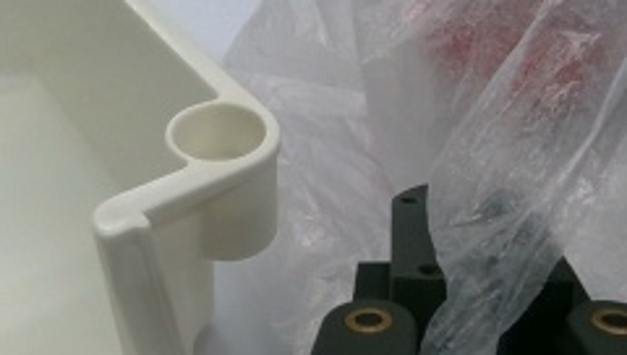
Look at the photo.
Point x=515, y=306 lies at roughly 7.8 centimeters from the camera.
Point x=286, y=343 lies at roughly 16.2 centimeters from the camera.
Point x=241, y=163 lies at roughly 9.7 centimeters from the camera.
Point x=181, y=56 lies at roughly 11.8 centimeters from the camera.
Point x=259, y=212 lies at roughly 10.6 centimeters from the camera.
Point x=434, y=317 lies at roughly 8.0 centimeters from the camera.
